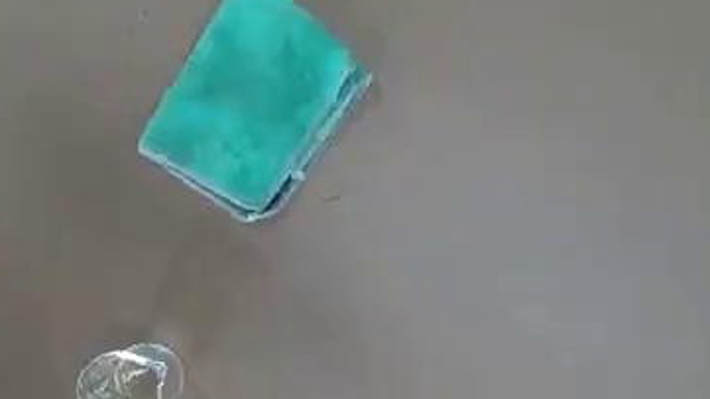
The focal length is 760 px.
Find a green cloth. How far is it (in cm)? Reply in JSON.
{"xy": [264, 87], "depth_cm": 54.0}
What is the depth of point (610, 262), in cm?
53.1
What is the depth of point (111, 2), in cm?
57.1
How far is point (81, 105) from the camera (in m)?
0.575
